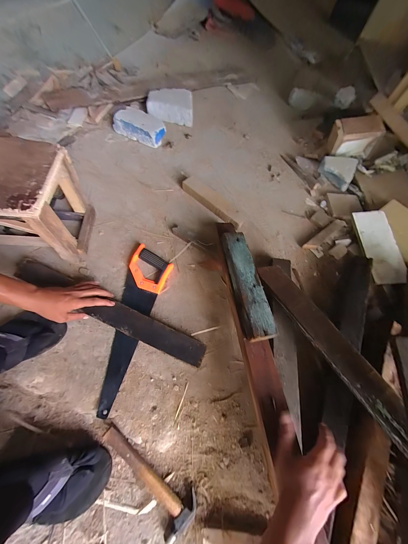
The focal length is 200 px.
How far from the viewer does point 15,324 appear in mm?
481

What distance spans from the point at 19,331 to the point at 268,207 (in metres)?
0.83

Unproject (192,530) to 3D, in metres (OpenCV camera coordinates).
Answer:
(-0.024, 0.533, 0.415)

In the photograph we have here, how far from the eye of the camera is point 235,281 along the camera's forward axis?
0.52 metres

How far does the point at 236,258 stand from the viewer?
1.749ft

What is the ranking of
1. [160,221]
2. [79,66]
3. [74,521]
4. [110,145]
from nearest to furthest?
1. [74,521]
2. [160,221]
3. [110,145]
4. [79,66]

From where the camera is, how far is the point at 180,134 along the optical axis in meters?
0.92

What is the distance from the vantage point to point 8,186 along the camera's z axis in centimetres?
42.5

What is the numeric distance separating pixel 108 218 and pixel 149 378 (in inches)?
19.96

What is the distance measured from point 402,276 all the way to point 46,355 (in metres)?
1.02

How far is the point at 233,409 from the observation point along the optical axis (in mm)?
478

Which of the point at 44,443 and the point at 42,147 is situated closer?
the point at 44,443

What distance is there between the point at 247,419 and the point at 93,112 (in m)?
1.25

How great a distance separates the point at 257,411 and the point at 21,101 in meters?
1.39

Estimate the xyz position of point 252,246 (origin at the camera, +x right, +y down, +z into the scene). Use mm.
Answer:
(164, -88, 681)

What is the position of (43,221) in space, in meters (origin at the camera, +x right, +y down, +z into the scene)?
(-0.355, -0.113, 0.447)

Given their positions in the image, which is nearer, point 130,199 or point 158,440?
point 158,440

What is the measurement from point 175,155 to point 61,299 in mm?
716

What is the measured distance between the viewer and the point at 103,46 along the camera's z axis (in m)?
1.09

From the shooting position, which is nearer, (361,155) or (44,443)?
(44,443)

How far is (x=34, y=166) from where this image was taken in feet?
1.51

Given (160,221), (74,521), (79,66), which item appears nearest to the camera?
(74,521)

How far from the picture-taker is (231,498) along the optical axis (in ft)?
1.40
